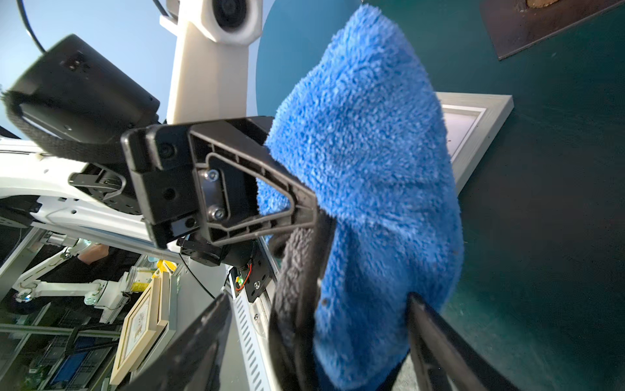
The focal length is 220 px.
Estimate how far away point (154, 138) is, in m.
0.109
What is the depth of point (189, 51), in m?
0.130
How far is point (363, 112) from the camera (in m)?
0.078
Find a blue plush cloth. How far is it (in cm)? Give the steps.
Pixel: (359, 133)
Endpoints: (332, 38), (406, 353)
Size in pixels = sqrt((406 - 332)^2 + (353 - 38)^2) = 324 px
True size: about 12.1 cm
Depth = focal length * true size / size in pixels = 220 * 12.1 / 324 = 8.2 cm
